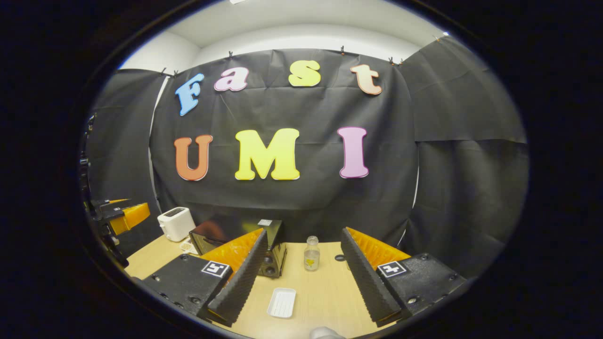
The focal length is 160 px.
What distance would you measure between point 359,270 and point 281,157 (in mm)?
737

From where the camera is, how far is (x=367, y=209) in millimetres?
787

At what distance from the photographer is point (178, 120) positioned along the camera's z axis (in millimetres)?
711

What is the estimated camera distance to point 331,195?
785mm

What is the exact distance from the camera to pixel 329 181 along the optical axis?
78.1 centimetres

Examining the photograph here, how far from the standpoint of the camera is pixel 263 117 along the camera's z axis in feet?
2.506

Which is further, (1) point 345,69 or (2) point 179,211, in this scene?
(1) point 345,69

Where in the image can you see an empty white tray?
[281,302]

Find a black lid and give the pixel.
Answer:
(340, 257)

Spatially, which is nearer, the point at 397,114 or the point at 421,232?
the point at 421,232

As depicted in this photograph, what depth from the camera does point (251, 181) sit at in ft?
2.570

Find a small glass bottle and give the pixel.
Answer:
(311, 254)

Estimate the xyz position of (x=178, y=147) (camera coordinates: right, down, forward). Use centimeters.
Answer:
(-81.3, -19.5, 72.8)

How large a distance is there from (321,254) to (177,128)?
1.214m

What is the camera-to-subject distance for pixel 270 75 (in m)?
0.731

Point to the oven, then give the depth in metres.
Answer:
[221,235], 0.443 metres

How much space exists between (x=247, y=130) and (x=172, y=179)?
2.164ft

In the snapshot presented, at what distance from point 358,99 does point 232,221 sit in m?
0.992

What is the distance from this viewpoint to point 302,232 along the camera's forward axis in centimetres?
80.3

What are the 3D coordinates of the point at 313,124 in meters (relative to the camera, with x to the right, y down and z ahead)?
(0.060, -0.300, 0.772)
